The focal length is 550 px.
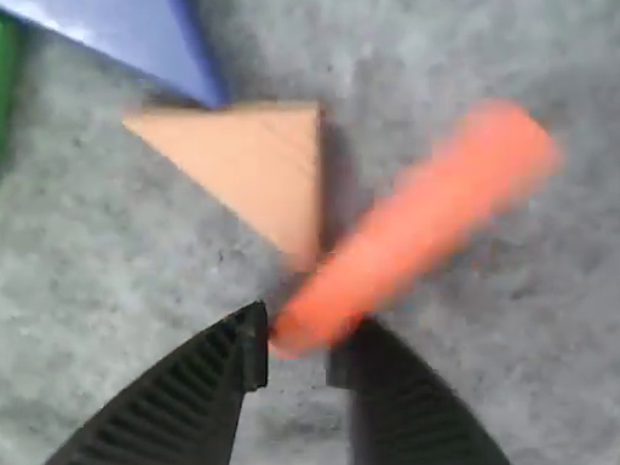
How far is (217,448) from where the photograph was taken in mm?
93

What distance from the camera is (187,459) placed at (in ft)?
0.27

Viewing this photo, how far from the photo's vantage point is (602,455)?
0.14 metres

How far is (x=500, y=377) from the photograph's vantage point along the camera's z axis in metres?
0.13

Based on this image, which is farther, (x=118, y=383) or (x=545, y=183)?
(x=118, y=383)

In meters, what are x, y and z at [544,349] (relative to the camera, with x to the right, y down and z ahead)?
(0.054, 0.027, 0.129)

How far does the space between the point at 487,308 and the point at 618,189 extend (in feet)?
0.12

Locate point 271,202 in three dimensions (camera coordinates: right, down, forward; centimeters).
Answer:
(-0.7, -0.6, 10.5)

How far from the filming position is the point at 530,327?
0.415 feet

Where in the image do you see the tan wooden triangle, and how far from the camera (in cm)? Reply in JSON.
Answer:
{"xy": [242, 166], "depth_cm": 10.1}

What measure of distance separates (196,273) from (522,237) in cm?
6.9

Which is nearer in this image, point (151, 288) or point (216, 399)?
point (216, 399)

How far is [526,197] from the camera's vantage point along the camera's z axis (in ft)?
0.37

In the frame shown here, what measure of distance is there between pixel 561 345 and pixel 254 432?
3.00 inches

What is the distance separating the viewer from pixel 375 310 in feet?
0.41

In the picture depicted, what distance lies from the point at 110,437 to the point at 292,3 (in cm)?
7.8

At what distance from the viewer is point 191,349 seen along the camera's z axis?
10.5cm
